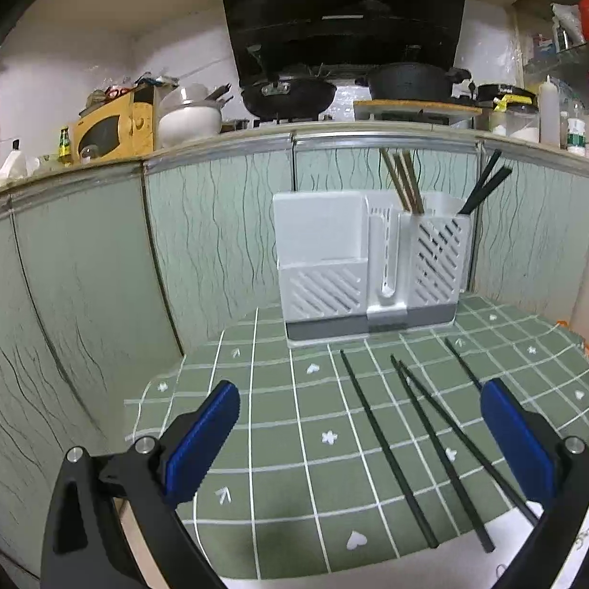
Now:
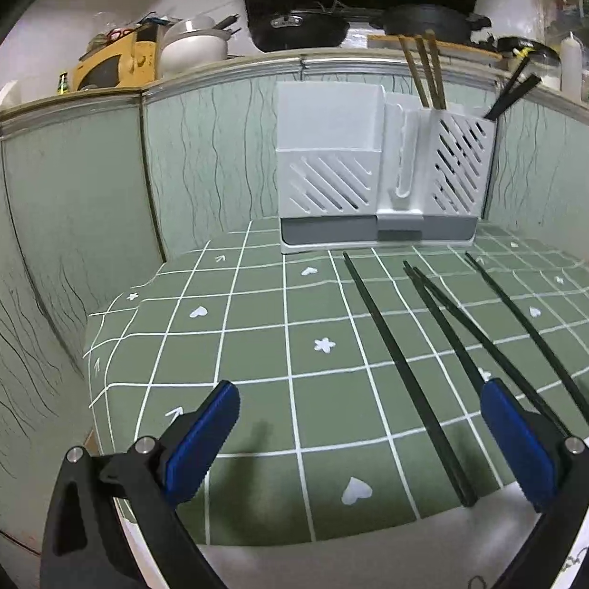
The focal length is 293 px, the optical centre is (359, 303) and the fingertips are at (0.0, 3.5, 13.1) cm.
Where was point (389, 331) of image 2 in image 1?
[377, 423]
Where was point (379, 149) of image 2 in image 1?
[366, 258]
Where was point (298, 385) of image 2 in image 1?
[312, 469]
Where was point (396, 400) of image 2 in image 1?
[383, 478]
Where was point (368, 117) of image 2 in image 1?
[354, 229]
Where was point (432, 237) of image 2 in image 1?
[416, 325]
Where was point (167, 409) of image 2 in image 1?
[215, 489]
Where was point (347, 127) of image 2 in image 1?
[336, 239]
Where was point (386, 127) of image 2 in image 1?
[371, 237]
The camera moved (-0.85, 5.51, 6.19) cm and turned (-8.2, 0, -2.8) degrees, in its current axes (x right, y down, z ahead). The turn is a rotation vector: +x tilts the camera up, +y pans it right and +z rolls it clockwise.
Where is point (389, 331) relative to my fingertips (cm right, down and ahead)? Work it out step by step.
Match in image 1: (377, 423)
Lens distortion: too large to triangulate
Depth by eye ≈ 21.1 cm
Right of the camera = (x − centre x) × depth ÷ focal length = (389 − 359) × 21.1 ÷ 293 = 2.2 cm
Down from the camera = (y − centre y) × depth ÷ focal length = (331 − 303) × 21.1 ÷ 293 = 2.0 cm
From the fingertips = (right, down, depth) − fingertips = (2.2, 2.0, 21.1) − (0.0, 3.5, 13.1) = (2.2, -1.5, 8.0) cm
Between the fingers? no
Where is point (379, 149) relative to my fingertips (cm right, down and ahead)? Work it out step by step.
Match in image 1: (366, 258)
Lens distortion: too large to triangulate
Depth by eye ≈ 26.4 cm
Right of the camera ≈ 2.0 cm
Down from the camera ≈ -15.4 cm
From the fingertips = (right, down, depth) − fingertips = (2.0, -15.4, 26.4) − (0.0, 3.5, 13.1) = (2.0, -18.9, 13.3) cm
Between the fingers? no
